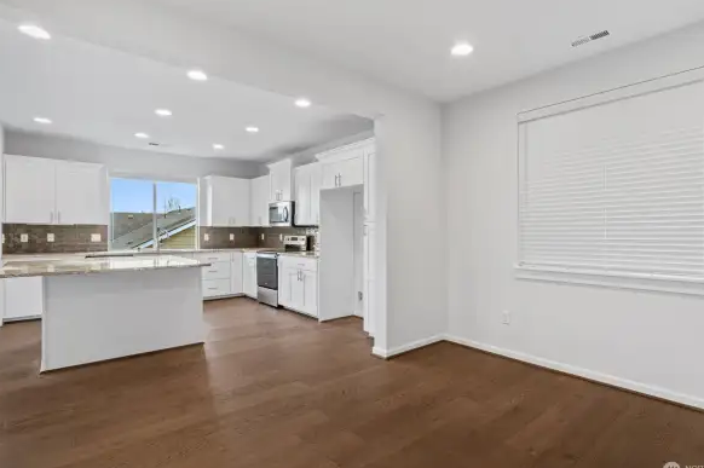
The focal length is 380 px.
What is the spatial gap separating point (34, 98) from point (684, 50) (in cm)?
603

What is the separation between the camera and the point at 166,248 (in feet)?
24.0

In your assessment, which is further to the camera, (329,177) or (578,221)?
(329,177)

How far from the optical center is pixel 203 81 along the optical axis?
12.3 feet

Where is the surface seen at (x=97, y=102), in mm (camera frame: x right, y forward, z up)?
(-2804, 4348, 1456)

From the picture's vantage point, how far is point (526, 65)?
3.36 metres

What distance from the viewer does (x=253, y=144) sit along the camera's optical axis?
6416mm

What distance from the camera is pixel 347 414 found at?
2706 millimetres

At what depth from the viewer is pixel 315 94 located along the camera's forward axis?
3288 millimetres

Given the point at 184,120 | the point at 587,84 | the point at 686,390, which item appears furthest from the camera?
the point at 184,120

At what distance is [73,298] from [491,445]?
385 cm

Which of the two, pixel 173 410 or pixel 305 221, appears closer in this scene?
pixel 173 410

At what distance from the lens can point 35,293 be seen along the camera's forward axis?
18.3ft

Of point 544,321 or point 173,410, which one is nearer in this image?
point 173,410

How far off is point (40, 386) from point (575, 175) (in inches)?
192

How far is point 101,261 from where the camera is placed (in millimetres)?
4420

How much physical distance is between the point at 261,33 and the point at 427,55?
4.36 feet

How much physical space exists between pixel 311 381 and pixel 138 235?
5283 millimetres

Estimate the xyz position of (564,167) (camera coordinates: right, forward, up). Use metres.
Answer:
(1.92, 3.40, 0.60)

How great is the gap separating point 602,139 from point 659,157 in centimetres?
44

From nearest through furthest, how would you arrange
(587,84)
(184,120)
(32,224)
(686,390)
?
(686,390) < (587,84) < (184,120) < (32,224)

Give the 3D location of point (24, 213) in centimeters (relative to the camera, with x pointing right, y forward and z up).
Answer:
(-467, 566, 29)

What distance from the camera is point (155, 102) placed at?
434cm
